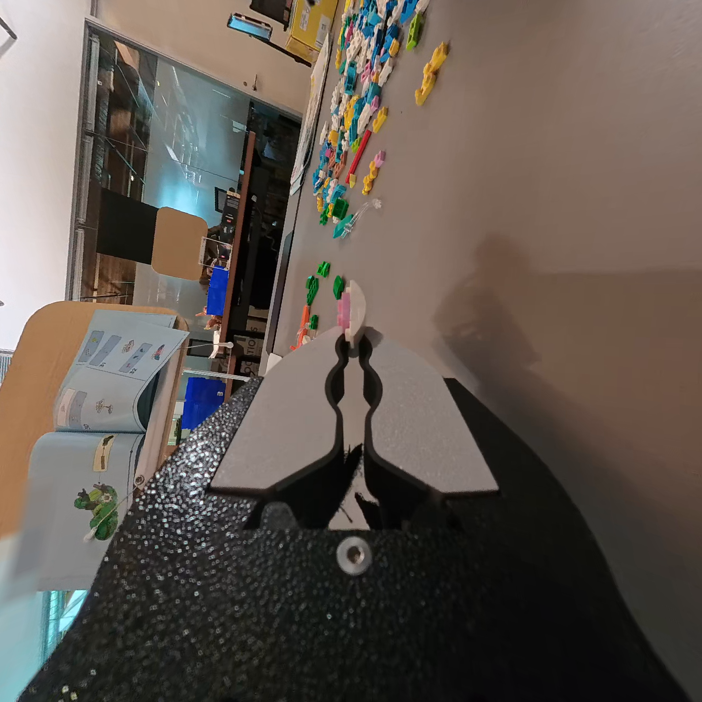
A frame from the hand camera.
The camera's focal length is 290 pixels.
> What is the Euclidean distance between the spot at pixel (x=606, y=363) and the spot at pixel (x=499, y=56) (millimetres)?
136 mm
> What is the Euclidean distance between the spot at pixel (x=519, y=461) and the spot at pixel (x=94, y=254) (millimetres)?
4485 mm
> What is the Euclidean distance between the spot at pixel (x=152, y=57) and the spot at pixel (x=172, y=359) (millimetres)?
4407 mm
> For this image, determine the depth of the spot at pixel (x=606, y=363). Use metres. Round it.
0.07 m
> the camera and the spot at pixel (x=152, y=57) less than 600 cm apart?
yes
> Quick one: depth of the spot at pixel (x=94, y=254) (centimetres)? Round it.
330 cm
